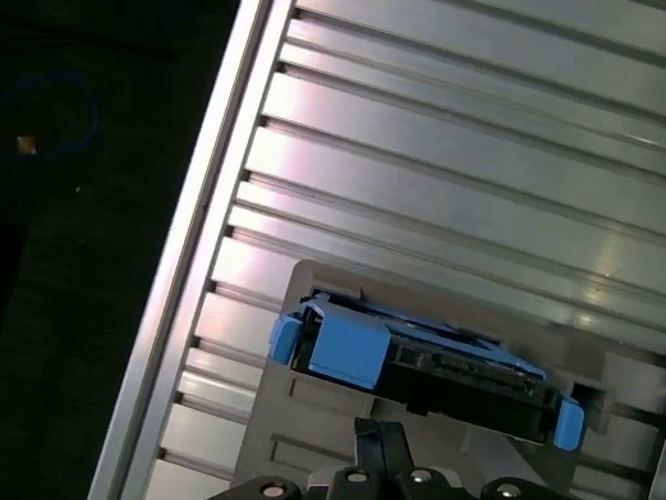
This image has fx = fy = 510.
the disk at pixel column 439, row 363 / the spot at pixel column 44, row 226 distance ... 1207 mm
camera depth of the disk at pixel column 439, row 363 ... 189 mm
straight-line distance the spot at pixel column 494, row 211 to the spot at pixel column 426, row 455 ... 170 mm
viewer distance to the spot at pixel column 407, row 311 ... 339 mm
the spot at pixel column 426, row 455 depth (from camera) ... 333 mm
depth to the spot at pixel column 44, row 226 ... 1168 mm
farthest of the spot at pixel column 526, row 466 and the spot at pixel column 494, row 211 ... the spot at pixel column 494, row 211
